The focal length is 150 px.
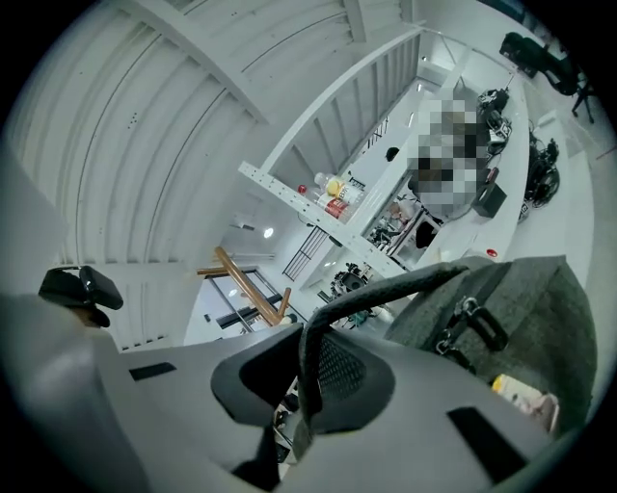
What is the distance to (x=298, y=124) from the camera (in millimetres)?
484

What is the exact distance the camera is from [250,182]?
5.176 feet

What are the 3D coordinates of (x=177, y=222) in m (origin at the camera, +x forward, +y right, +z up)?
(1.194, -1.371, 0.289)

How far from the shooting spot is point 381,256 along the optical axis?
382 mm

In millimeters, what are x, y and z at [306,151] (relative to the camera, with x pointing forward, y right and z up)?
(642, -19, 493)

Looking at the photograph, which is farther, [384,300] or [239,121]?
[239,121]

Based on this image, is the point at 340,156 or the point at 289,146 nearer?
the point at 289,146

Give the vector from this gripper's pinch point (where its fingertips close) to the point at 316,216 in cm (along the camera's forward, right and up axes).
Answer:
(34.4, 2.9, 16.2)

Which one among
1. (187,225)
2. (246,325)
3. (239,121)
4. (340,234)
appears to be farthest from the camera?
(246,325)

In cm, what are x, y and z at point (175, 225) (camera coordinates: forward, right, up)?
(118.9, -139.3, 25.9)

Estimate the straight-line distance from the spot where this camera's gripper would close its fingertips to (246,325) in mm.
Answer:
4625

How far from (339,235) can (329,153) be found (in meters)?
0.655

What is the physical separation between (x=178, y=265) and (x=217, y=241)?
0.583 meters

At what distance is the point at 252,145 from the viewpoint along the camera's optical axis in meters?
1.312

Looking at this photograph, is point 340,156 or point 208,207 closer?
point 340,156

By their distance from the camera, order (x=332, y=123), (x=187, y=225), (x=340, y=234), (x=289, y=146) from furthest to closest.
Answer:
(x=187, y=225) > (x=332, y=123) > (x=289, y=146) > (x=340, y=234)

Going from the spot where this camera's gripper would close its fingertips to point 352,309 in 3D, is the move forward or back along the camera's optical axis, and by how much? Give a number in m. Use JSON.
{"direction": "back", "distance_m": 0.021}

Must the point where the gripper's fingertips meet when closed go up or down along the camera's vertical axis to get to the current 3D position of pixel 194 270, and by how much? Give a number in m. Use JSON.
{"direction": "down", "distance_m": 0.197}

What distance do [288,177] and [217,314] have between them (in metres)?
4.140

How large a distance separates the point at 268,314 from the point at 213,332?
3.684 meters

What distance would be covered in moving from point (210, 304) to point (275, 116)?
440.6 centimetres

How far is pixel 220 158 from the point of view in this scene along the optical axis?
1153 mm

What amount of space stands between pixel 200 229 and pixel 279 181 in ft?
4.860

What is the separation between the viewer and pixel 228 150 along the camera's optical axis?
1.160 meters

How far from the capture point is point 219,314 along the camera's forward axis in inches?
134.31

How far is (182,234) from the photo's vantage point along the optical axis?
1.301 m

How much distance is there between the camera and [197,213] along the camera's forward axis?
4.289ft
